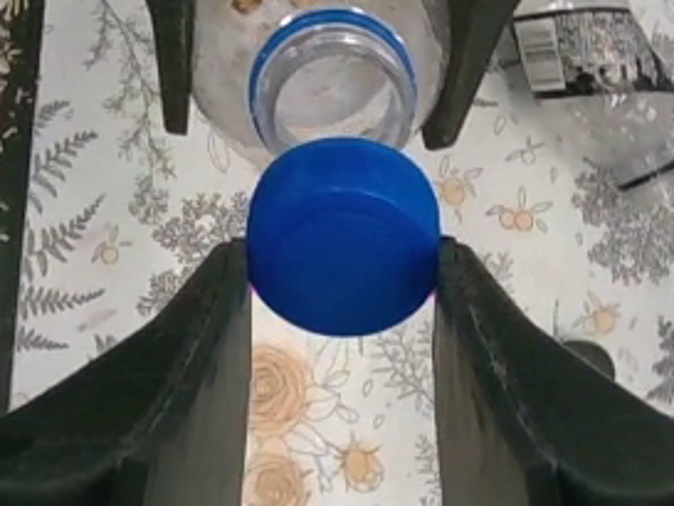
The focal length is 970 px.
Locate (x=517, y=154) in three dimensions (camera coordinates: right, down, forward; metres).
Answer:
(0.088, -0.049, 0.470)

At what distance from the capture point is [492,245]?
463mm

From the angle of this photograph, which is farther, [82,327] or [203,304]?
[82,327]

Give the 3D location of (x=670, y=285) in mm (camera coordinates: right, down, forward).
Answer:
(162, 15, 472)

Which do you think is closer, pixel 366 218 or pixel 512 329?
pixel 512 329

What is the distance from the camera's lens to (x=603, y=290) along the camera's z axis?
1.532 ft

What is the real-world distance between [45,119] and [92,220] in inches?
2.05

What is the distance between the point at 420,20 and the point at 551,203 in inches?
11.39

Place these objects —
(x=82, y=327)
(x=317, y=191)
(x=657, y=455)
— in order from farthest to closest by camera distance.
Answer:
(x=82, y=327) → (x=317, y=191) → (x=657, y=455)

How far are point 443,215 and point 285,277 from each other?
0.32m

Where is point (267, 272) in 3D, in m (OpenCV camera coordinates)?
(-0.010, 0.003, 0.145)

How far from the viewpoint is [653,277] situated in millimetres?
471

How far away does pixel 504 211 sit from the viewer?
465mm

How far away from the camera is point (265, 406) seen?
441mm

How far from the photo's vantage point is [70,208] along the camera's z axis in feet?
1.44

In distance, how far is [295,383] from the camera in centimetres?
44.4

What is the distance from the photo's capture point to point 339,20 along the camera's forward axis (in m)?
0.17

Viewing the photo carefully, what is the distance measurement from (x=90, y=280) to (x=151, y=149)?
65mm

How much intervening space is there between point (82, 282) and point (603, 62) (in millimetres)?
251

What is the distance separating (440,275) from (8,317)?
1.131 feet

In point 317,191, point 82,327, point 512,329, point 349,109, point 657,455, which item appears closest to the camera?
point 657,455

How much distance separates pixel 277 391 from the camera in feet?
1.45
